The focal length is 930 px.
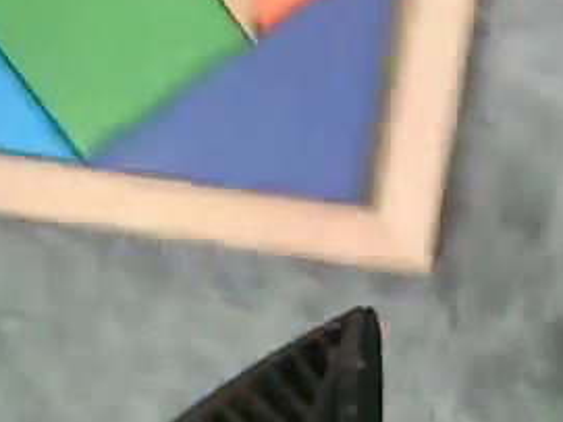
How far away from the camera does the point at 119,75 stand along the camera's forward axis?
0.17 meters

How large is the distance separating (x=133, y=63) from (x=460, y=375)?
0.08 meters

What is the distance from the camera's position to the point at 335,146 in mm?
166

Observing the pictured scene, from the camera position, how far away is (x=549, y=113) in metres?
0.17

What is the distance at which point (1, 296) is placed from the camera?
0.18 meters

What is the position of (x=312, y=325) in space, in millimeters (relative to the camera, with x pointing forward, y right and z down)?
(176, 6, 21)

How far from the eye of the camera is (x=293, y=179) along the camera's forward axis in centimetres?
16.7

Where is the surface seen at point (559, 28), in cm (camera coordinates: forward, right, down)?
(16.9, 5.2, -3.4)

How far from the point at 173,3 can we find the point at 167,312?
0.06 metres

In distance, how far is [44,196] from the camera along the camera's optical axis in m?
0.17

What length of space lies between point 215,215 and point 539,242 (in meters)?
0.06

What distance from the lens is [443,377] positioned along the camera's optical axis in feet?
0.57

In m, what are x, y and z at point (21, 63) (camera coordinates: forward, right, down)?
(0.172, -0.044, -0.026)

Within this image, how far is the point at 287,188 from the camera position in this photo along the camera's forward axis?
6.58 inches

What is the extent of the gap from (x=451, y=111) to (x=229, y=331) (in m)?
0.06

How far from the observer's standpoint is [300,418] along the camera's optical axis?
11.1cm

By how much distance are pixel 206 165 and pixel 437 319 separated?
51mm

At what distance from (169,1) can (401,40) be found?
0.04 meters
